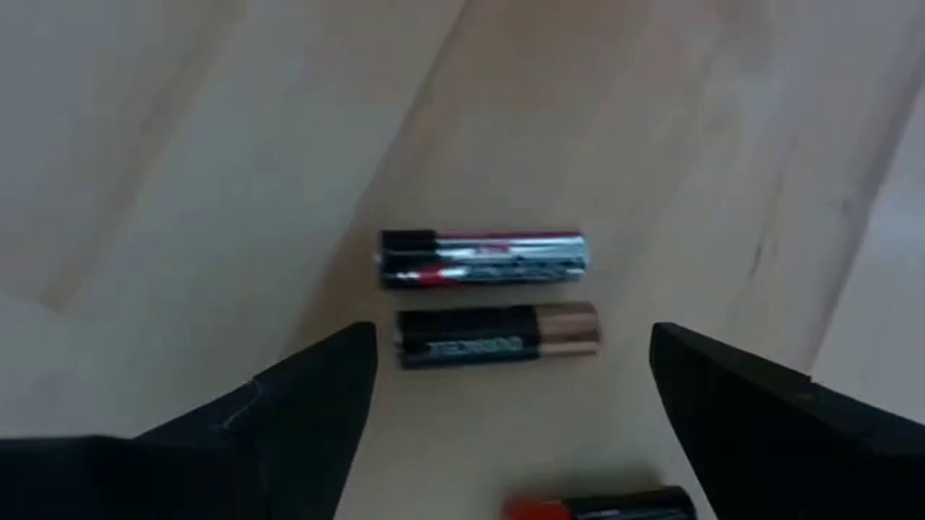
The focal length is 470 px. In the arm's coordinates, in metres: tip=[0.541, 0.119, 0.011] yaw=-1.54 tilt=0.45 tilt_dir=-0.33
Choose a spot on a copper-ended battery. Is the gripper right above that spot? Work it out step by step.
Copper-ended battery: at (499, 335)
Spot straight below the gripper: (511, 343)
Error right in the picture ~ -0.003 m
Error up in the picture ~ 0.001 m
Picture right, in the arm's axes = (cos(yaw), sin(yaw)) = (cos(-1.54), sin(-1.54)) = (0.031, -1.000)
Picture up, in the arm's axes = (-sin(yaw), cos(yaw)) = (1.000, 0.031)
Move = error right * picture right + error up * picture up = -0.003 * (0.031, -1.000) + 0.001 * (1.000, 0.031) = (0.001, 0.003) m
New position = tip + move = (0.541, 0.119) + (0.001, 0.003) = (0.542, 0.122) m
Distance to move = sqrt(0.001**2 + 0.003**2) = 0.003 m
Lined up (within 0.02 m)? 0.003 < 0.02, so yes
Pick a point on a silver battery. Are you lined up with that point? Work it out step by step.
Silver battery: at (484, 257)
Spot straight below the gripper: (511, 343)
Error right in the picture ~ -0.006 m
Error up in the picture ~ 0.019 m
Picture right, in the arm's axes = (cos(yaw), sin(yaw)) = (cos(-1.54), sin(-1.54)) = (0.031, -1.000)
Picture up, in the arm's axes = (-sin(yaw), cos(yaw)) = (1.000, 0.031)
Move = error right * picture right + error up * picture up = -0.006 * (0.031, -1.000) + 0.019 * (1.000, 0.031) = (0.019, 0.007) m
New position = tip + move = (0.541, 0.119) + (0.019, 0.007) = (0.560, 0.126) m
Distance to move = sqrt(0.019**2 + 0.007**2) = 0.02025 m
Lined up (within 0.02 m)? 0.02025 >= 0.02, so no
